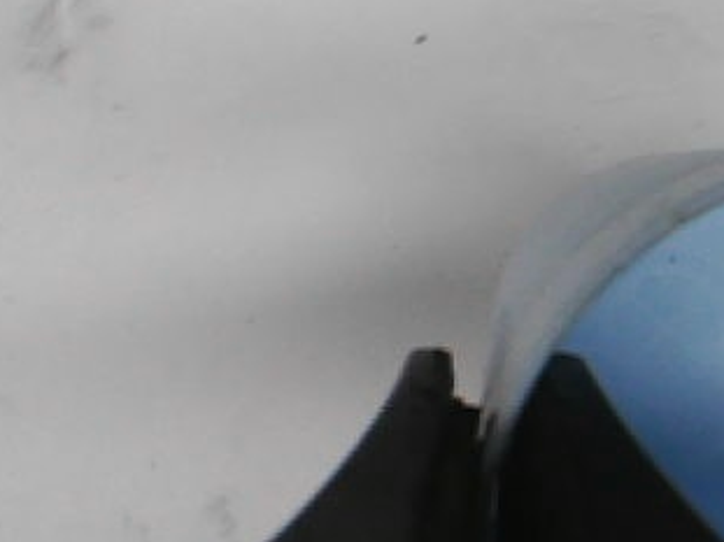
The camera's distance to the point at column 89, row 431 is greater than its distance to the point at column 657, row 361 by 0.10 metres.
From the viewpoint of this photo, the point at column 350, row 247 is 0.28 metres away.
The point at column 66, row 56 sits 0.28 metres from the camera.
Of the point at column 662, row 389 and the point at column 713, row 47, the more remote from the camera is the point at column 713, row 47.
The point at column 659, row 380 lies at roughly 0.20 metres from the camera.
